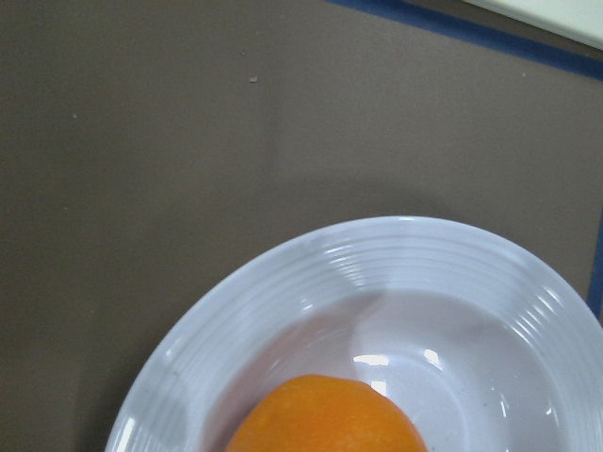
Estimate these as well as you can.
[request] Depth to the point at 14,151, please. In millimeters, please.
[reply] 170 mm
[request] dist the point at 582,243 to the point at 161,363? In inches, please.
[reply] 8.3 in
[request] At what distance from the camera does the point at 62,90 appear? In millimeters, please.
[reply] 173 mm
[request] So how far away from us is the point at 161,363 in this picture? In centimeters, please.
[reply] 15.1 cm
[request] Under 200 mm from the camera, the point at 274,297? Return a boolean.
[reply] true
